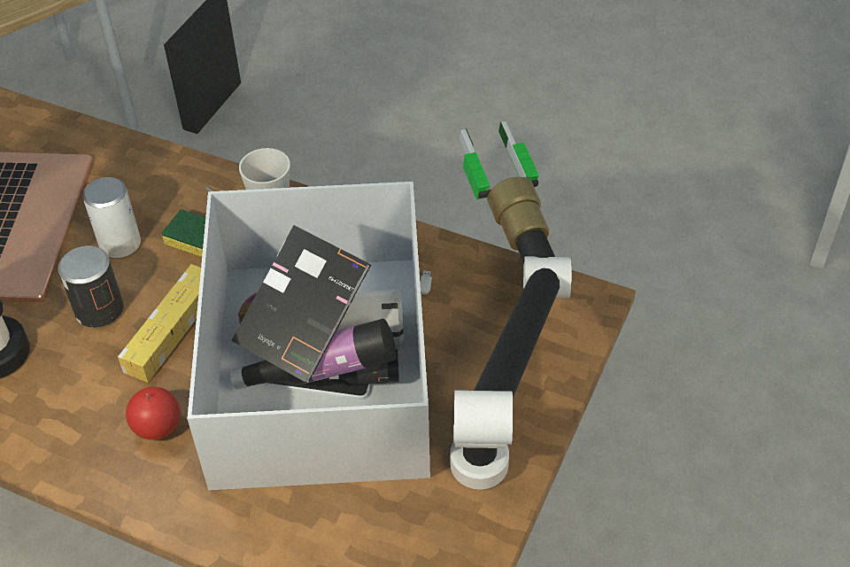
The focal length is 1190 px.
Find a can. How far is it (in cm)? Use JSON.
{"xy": [112, 216], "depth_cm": 181.5}
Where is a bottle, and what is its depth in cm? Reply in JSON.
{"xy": [335, 360], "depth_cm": 162.1}
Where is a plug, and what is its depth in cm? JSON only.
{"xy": [425, 282], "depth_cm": 183.4}
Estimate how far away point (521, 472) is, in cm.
161.9
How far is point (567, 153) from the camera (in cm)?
309.1
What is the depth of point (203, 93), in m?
3.12
